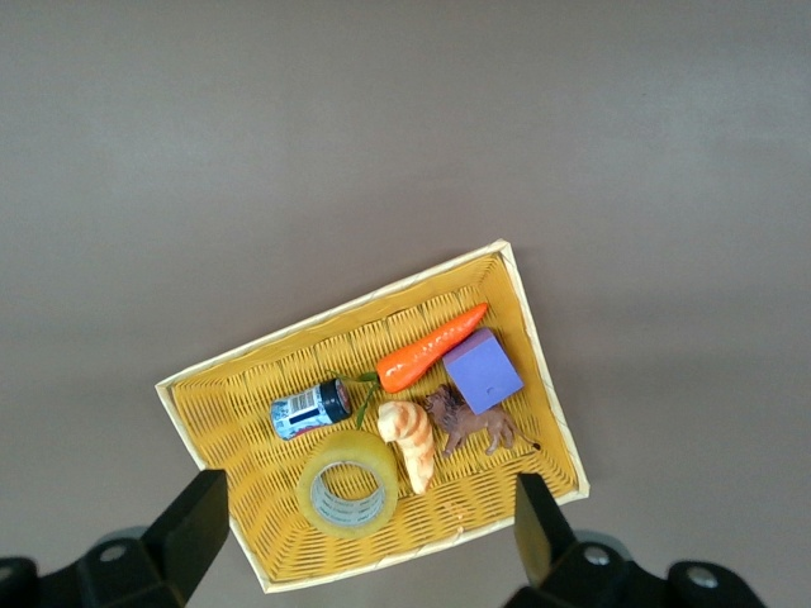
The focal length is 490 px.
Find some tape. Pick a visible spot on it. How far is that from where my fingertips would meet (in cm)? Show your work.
Where the fingertips would meet: pixel (376, 484), depth ≈ 16.4 cm
Tape: pixel (345, 518), depth ≈ 55.9 cm
Forward = object depth - fingertip depth = 55.9 - 16.4 = 39.5 cm
Right of the fingertips ≈ -6.2 cm
Down from the fingertips ≈ 18.4 cm
Total distance = √(forward² + right² + down²) = √(39.5² + (-6.2)² + 18.4²) = 44.0 cm
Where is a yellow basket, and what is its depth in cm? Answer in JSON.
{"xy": [218, 399], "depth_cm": 55.9}
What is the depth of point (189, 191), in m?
0.527
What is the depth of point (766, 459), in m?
0.569
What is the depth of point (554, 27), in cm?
49.0
